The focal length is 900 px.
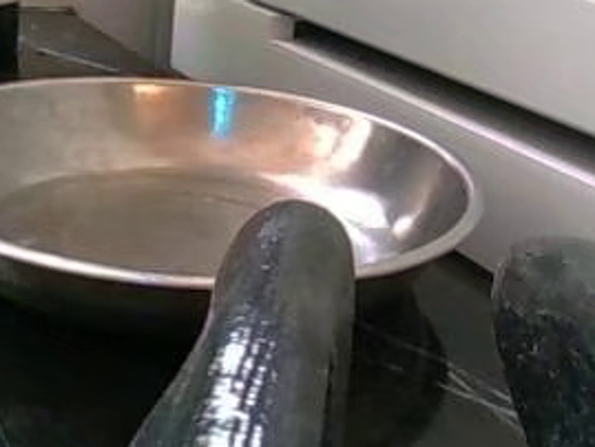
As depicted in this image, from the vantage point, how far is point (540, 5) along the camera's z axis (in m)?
0.352

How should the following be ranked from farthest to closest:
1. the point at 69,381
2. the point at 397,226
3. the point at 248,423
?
the point at 397,226 > the point at 69,381 > the point at 248,423

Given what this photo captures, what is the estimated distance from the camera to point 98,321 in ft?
0.764

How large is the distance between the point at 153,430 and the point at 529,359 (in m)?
0.040

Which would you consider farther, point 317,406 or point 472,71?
point 472,71

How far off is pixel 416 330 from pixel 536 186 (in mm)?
109

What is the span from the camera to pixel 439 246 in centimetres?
24.6

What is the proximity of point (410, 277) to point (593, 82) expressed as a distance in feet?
0.451

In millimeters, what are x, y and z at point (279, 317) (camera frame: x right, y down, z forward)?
(-1, 8, 72)

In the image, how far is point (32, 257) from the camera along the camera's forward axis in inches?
8.30

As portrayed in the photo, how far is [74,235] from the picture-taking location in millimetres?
294

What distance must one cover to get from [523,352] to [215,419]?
0.040 m

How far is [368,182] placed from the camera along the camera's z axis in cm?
33.5

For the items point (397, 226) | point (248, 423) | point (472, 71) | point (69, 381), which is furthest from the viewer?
point (472, 71)

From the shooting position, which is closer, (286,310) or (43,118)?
(286,310)

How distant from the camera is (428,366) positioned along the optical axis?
0.852ft

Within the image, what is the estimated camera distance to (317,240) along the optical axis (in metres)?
0.088

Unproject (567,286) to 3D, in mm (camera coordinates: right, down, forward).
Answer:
(25, 6, 83)

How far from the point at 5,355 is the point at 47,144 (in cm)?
11.7

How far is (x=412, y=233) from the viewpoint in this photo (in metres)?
0.303

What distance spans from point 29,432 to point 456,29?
0.868 feet

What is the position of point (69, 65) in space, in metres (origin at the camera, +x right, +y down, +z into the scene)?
(-0.127, -0.090, 0.508)

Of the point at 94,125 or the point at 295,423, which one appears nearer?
the point at 295,423
